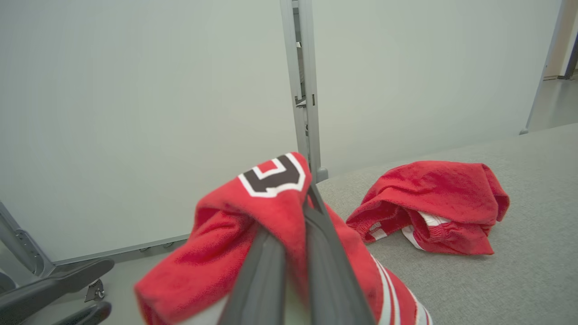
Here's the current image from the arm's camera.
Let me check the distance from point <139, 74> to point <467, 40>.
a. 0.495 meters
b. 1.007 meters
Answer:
b. 1.007 meters
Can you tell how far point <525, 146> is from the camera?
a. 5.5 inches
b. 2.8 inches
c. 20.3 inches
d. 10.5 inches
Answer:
c. 20.3 inches
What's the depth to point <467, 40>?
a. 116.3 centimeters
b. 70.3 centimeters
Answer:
b. 70.3 centimeters
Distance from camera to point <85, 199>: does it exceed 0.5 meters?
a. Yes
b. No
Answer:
a. Yes
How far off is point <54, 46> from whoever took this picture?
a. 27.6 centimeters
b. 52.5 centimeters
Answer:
b. 52.5 centimeters
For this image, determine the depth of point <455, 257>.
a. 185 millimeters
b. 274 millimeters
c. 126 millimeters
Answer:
b. 274 millimeters
